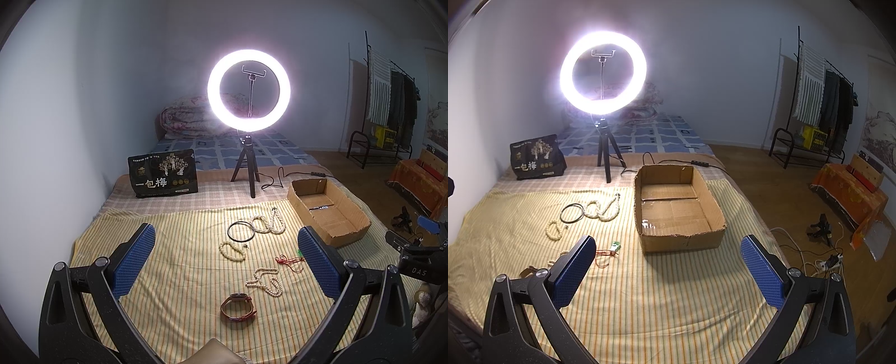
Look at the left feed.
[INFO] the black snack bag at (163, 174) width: 6 inches
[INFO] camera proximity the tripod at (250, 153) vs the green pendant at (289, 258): The green pendant
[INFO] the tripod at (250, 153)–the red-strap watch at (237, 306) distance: 18 inches
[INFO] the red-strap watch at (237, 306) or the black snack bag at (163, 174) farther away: The black snack bag
